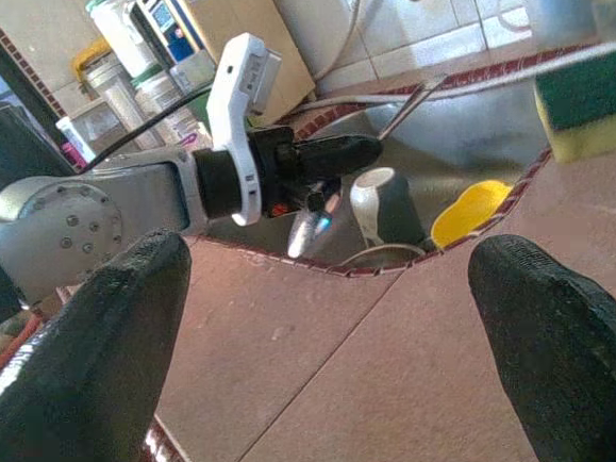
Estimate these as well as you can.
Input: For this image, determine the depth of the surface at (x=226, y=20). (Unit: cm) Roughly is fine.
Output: 65cm.
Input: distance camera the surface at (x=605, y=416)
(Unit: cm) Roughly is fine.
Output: 6cm.
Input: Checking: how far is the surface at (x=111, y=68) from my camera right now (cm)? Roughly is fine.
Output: 104cm.
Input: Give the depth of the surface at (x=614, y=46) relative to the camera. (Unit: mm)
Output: 362mm.
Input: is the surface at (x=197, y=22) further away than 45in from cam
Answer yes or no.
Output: No.
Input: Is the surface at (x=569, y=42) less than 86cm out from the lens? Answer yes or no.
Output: Yes.
